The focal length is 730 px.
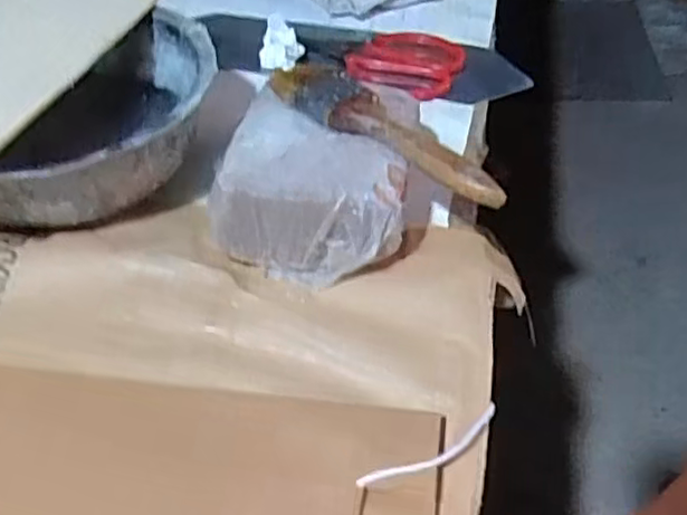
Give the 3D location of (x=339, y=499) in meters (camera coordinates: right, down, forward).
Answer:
(-0.002, 0.111, 0.333)

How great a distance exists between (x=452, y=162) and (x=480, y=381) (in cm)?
12.6

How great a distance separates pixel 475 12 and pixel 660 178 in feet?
3.515

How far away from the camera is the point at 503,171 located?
1.716m

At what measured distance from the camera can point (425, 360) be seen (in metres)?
0.406

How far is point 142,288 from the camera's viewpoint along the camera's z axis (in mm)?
448

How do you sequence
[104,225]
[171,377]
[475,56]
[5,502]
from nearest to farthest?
[5,502]
[171,377]
[104,225]
[475,56]

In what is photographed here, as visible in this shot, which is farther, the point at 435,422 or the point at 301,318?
the point at 301,318

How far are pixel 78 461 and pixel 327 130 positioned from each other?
0.246m

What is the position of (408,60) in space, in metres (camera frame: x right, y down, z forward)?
(0.056, -0.172, 0.642)

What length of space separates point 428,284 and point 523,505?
769 millimetres

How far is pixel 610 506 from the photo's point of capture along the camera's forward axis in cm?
108.5

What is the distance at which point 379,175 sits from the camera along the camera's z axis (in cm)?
42.9

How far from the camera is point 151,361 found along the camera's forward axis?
0.409m

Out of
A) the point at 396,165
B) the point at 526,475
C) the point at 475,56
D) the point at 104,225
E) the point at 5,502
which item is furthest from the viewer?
the point at 526,475

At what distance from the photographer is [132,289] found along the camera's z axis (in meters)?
0.448

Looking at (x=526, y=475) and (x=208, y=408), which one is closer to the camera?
(x=208, y=408)

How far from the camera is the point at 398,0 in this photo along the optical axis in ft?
2.343

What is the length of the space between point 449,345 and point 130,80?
0.342 metres

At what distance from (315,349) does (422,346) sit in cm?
6.1

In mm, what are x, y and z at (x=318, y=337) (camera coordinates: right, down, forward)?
(-14, 46, 419)

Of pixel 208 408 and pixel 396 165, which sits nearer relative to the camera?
pixel 208 408

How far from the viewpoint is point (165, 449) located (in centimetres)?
36.0
